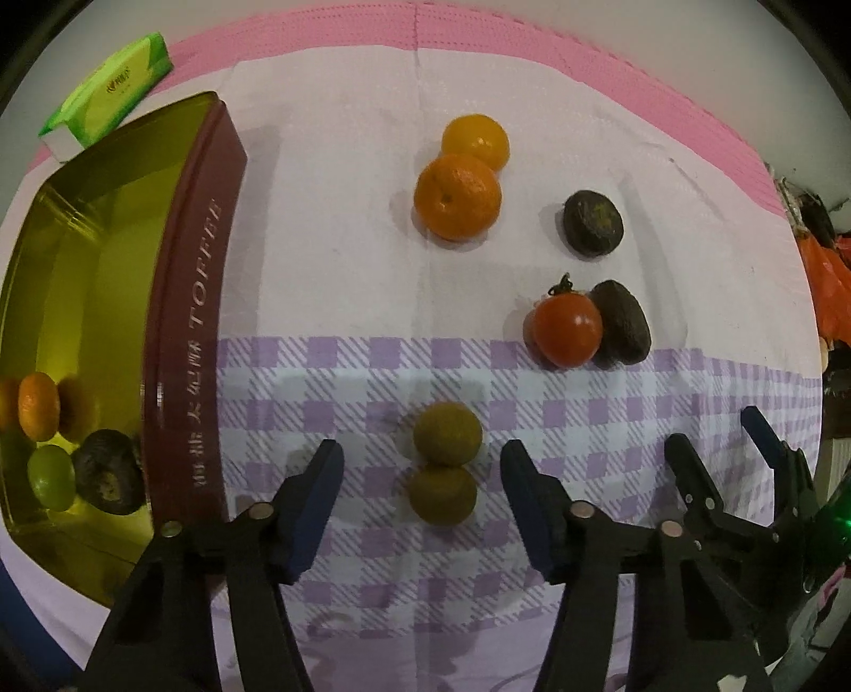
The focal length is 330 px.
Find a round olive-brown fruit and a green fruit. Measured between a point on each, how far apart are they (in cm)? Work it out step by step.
Round olive-brown fruit: pixel (441, 493), depth ~ 10.7 cm
Green fruit: pixel (447, 431), depth ~ 11.0 cm
Offset across the image ~ 2.2 cm
Depth offset = 11.0 - 10.7 = 0.3 cm
Total distance = sqrt(offset across the image**2 + depth offset**2) = sqrt(2.2**2 + 0.3**2) = 2.2 cm
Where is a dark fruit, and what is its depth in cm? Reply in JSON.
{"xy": [592, 224], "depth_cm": 13.5}
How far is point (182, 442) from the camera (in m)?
0.09
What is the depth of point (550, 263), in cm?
14.9
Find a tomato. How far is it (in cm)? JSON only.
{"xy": [565, 320], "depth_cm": 11.7}
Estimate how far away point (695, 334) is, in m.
0.14
